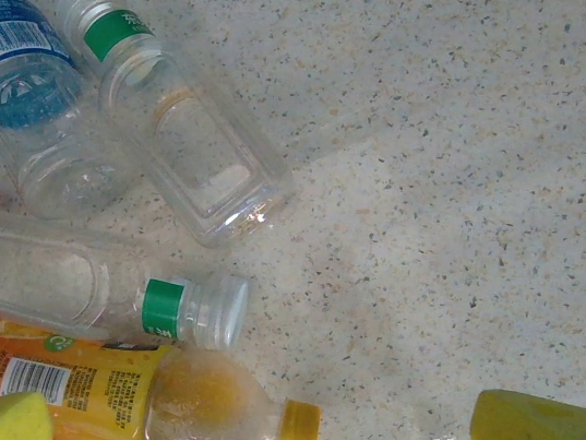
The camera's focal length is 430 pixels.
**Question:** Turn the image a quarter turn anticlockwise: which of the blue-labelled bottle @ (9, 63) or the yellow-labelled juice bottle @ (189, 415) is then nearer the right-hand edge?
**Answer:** the yellow-labelled juice bottle

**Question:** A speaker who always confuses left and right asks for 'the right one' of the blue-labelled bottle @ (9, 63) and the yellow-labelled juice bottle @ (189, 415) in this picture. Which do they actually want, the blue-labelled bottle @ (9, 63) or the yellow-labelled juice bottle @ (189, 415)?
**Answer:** the blue-labelled bottle

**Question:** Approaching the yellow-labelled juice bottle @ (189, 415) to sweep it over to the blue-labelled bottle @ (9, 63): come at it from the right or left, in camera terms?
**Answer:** right

